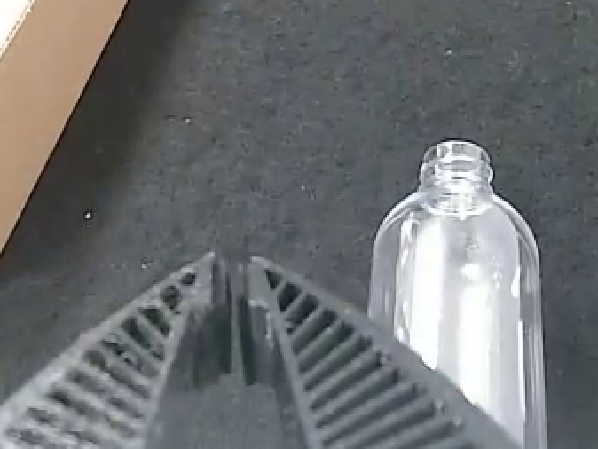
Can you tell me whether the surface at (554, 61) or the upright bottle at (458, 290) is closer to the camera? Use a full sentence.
Measured from the camera, the closer of the surface at (554, 61) and the upright bottle at (458, 290) is the upright bottle at (458, 290).
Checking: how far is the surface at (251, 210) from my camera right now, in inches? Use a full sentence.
Looking through the camera, the surface at (251, 210) is about 9.9 inches away.
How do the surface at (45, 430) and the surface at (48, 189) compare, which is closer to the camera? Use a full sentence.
Comparing the surface at (45, 430) with the surface at (48, 189), the nearer to the camera is the surface at (45, 430).
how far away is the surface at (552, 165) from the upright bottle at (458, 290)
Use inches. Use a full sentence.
The surface at (552, 165) lies at a distance from the upright bottle at (458, 290) of about 3.0 inches.
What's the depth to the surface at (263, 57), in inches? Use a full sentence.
The depth of the surface at (263, 57) is 11.0 inches.
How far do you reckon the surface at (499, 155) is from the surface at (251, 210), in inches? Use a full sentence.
Measured point to point, the surface at (499, 155) and the surface at (251, 210) are 3.1 inches apart.
